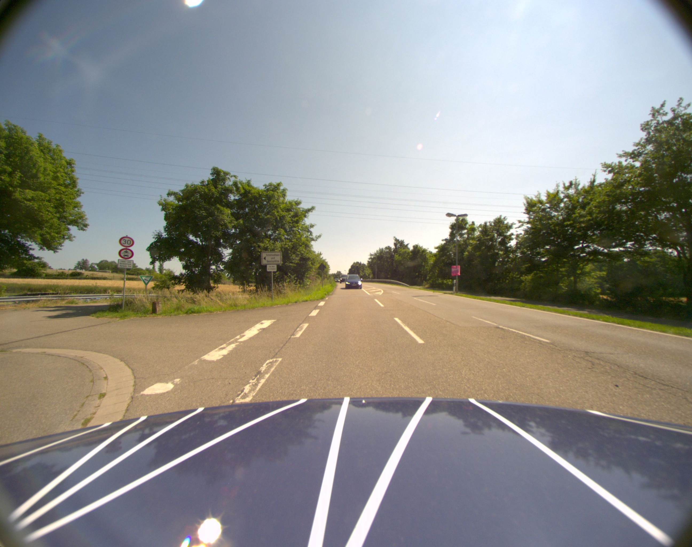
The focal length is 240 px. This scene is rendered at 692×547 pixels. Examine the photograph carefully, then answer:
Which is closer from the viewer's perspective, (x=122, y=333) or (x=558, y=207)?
(x=122, y=333)

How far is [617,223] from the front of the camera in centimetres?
1411

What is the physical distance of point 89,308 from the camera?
53.4ft

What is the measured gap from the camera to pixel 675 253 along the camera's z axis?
38.9 feet

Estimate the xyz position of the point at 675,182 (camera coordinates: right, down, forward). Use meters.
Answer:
(15.08, -4.29, 11.16)

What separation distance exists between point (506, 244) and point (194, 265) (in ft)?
86.2

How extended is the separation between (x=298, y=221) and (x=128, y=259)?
1135 cm

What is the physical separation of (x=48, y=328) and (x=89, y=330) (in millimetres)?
2175

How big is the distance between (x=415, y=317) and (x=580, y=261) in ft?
57.6

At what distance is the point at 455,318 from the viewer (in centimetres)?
849

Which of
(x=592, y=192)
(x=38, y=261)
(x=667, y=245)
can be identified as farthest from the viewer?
(x=38, y=261)

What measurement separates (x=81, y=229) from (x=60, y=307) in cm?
556

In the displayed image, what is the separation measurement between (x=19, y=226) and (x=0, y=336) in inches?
347

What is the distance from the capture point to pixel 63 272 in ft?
207

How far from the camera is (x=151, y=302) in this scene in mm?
13194

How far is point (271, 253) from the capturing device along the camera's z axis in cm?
1672

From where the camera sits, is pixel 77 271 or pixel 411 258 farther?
pixel 77 271

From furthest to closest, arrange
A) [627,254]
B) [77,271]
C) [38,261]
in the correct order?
1. [77,271]
2. [38,261]
3. [627,254]

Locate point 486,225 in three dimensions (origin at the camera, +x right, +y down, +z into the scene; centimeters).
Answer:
(1396, -510, 2431)

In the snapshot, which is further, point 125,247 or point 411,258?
point 411,258

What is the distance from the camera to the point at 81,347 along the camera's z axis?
6.63m

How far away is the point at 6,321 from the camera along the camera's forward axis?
1122cm

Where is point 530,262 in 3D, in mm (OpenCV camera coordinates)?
(15783, -1194, 20940)
